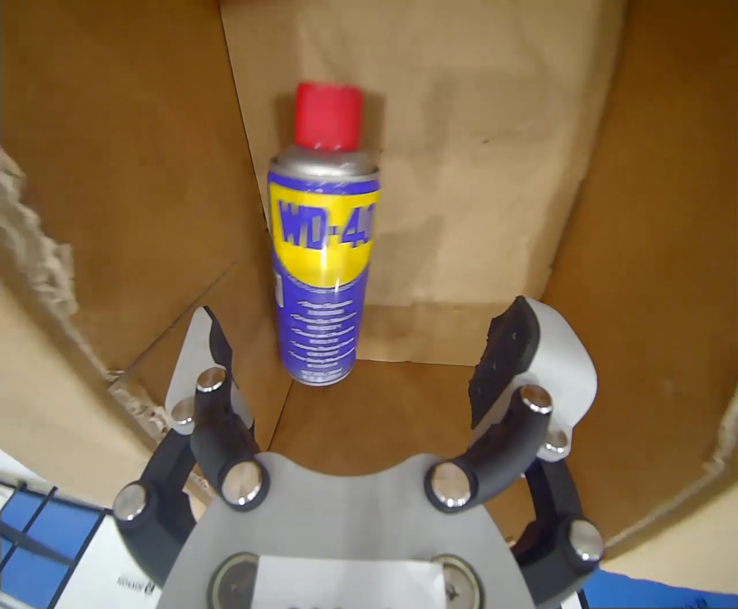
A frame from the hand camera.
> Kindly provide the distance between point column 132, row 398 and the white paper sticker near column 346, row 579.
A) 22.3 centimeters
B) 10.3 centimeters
B
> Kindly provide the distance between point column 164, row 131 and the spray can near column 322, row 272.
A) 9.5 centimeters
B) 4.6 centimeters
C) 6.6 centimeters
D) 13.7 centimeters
A
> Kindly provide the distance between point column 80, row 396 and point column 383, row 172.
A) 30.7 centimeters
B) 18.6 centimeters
B
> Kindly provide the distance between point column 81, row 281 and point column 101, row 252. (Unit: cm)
1.2 centimeters
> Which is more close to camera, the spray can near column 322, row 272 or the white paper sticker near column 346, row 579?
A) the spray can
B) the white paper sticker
B
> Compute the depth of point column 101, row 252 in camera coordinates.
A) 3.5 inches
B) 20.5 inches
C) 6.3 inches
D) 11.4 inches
A
